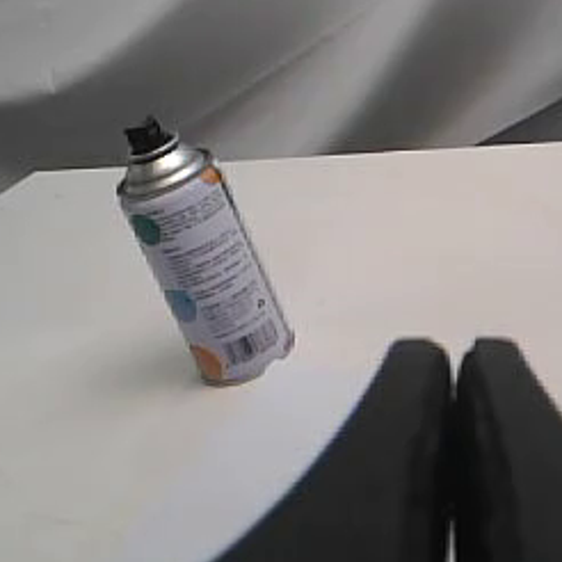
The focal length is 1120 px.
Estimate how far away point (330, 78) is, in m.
1.196
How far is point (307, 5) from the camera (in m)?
1.174
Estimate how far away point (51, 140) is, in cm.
146.3
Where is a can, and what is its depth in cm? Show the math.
Location: (177, 199)
Endpoints: (142, 125), (257, 374)
Size in pixels = √((257 − 142)² + (374 − 125)²) = 274 px
Actual size ≈ 16.1 cm
Depth = focal length × actual size ÷ size in pixels = 1120 × 16.1 ÷ 274 = 65.8 cm
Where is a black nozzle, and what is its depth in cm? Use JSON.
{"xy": [147, 140], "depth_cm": 63.4}
